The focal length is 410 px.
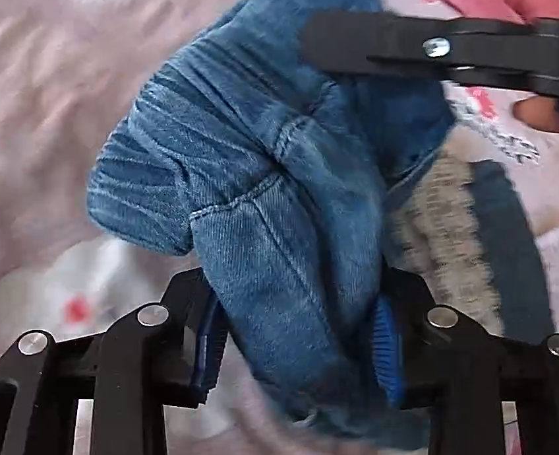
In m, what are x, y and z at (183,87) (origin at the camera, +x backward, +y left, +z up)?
(-0.094, 0.024, 0.034)

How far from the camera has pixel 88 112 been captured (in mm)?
181

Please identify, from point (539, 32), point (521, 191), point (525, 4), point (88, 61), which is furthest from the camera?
point (525, 4)

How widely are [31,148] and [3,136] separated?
0.015 m

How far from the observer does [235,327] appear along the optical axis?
10.1 centimetres

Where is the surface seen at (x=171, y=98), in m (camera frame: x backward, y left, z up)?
(-0.094, 0.027, 0.031)

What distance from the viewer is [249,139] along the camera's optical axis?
0.093 meters

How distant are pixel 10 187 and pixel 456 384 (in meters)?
0.168

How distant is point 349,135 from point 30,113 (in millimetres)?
150

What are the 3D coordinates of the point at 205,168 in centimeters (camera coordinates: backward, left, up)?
(-9.3, 1.7, 1.3)

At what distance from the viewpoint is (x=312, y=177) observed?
9.3 centimetres

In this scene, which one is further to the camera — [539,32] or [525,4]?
[525,4]

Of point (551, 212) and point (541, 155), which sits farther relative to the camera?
point (541, 155)

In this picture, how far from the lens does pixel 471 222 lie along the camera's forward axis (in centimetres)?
24.8

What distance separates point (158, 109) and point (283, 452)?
155 millimetres

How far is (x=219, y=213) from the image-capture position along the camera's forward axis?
0.303 feet

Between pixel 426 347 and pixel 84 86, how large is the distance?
19.7 centimetres

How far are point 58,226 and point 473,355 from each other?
15.4 cm

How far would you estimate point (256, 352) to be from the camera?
0.337ft

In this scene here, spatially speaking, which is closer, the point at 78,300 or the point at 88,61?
the point at 78,300

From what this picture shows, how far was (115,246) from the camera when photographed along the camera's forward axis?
164mm

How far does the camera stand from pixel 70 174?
0.164 metres

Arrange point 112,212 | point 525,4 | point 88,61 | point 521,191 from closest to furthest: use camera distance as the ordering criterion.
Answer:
point 112,212
point 88,61
point 521,191
point 525,4
